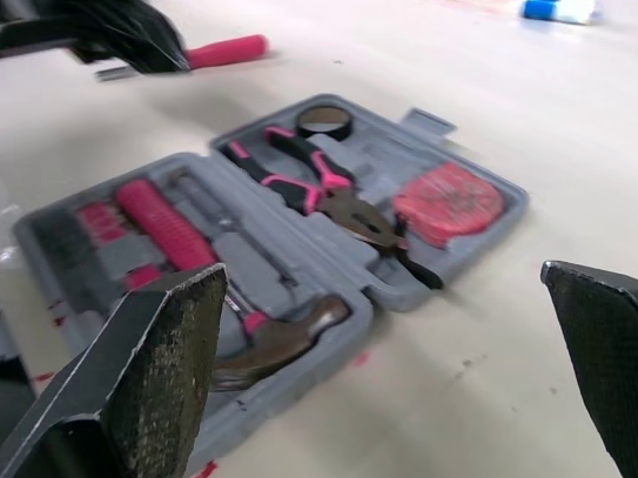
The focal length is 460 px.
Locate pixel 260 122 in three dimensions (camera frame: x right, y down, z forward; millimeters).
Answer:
(-45, -89, 350)

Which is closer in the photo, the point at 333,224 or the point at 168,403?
the point at 168,403

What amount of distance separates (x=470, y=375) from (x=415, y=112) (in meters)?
0.202

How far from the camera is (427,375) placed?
0.208 metres

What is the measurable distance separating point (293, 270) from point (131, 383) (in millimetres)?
184

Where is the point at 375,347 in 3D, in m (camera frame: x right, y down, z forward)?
(0.027, 0.052, 0.220)

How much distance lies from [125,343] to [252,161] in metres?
0.263

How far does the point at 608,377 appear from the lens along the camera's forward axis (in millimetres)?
75

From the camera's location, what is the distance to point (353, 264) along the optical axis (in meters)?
0.241

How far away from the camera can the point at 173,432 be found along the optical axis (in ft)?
0.236

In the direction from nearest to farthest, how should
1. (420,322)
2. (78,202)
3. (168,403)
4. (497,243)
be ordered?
(168,403)
(420,322)
(497,243)
(78,202)

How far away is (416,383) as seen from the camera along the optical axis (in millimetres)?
206

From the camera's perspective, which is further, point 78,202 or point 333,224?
point 78,202

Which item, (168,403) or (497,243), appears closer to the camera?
(168,403)

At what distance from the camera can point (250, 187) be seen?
29.2cm

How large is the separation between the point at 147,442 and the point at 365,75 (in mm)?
421

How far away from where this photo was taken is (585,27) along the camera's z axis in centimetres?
51.5

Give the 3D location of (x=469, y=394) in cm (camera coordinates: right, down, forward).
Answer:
(6.7, 6.9, 20.0)

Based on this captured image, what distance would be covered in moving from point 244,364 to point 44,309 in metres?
0.125

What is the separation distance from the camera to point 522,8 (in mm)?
532

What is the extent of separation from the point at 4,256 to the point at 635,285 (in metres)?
0.323

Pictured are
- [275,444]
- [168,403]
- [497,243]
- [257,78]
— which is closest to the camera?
[168,403]

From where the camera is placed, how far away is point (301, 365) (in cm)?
19.8
